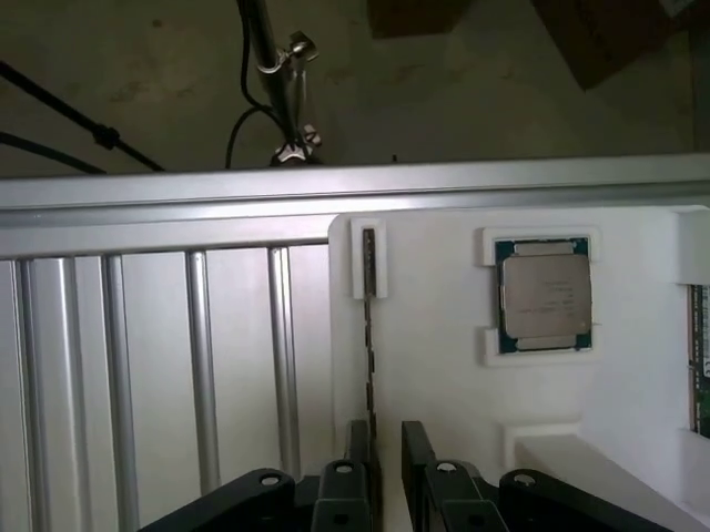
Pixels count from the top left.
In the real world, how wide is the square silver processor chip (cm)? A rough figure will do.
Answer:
~4 centimeters
